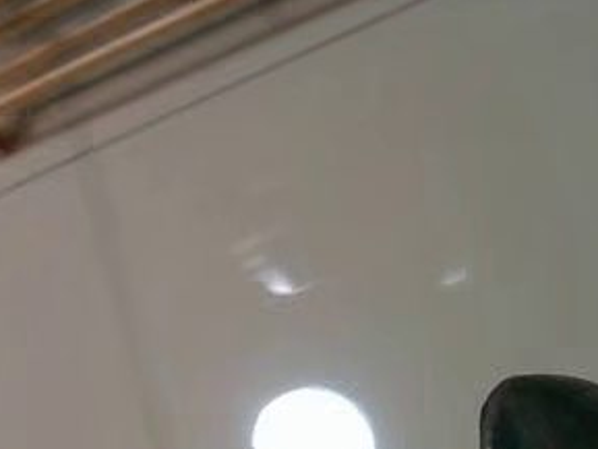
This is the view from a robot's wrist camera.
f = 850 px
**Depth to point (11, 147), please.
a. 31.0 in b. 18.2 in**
a.

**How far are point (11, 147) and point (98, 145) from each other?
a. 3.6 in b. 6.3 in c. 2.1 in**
a.

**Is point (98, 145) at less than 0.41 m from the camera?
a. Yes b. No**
b.

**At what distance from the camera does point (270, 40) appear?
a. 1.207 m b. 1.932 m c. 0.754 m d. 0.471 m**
c.

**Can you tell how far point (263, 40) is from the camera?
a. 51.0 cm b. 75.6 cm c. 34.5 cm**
b.

